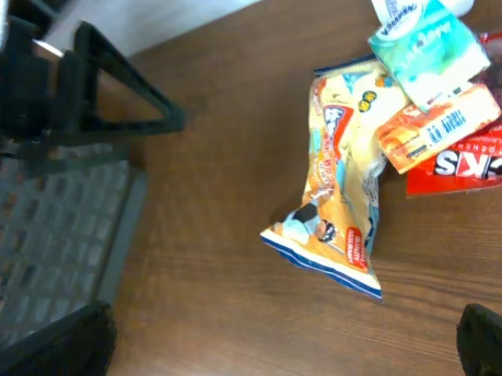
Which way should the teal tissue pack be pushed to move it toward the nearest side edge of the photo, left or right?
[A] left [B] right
B
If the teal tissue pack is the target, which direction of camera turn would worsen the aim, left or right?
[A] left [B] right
A
